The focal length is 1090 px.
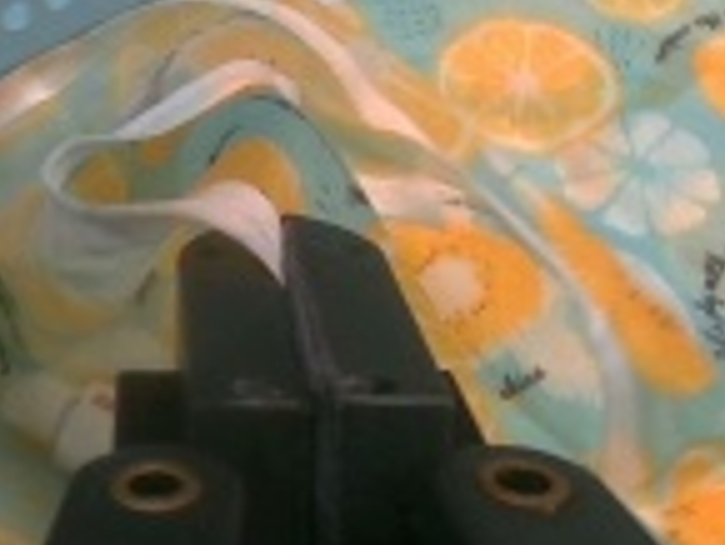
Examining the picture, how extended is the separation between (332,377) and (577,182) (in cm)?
23.5

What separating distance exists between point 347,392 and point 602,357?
0.187m

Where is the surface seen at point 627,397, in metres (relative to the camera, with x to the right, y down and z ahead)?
(0.058, 0.028, 0.260)

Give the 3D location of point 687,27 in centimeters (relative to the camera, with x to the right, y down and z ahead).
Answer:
(9.3, -7.2, 33.7)

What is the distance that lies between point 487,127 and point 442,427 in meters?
0.243

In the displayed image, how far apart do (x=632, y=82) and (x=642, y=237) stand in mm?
54

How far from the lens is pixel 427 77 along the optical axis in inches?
12.77

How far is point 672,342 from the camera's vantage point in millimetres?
279

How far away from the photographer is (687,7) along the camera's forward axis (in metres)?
0.342

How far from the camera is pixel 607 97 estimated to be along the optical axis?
32.4 centimetres

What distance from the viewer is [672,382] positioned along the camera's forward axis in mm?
272

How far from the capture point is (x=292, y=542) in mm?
82

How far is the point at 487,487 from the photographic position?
74mm

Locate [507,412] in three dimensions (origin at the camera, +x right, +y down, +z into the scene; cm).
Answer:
(3.1, 3.1, 24.8)

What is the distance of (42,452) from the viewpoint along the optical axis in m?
0.236

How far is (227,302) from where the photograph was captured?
9.6 cm
